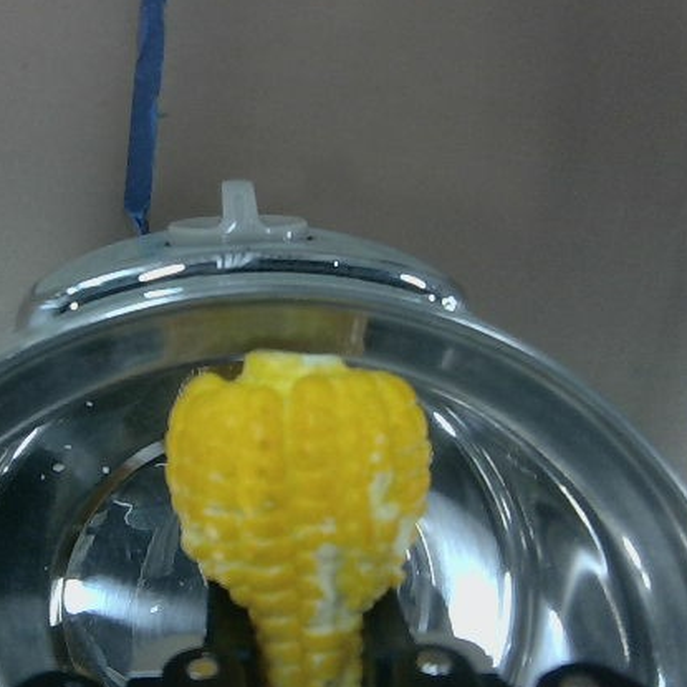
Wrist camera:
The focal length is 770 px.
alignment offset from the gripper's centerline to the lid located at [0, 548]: Left: 8.9 cm and down: 2.4 cm.
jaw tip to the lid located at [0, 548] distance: 12.5 cm.
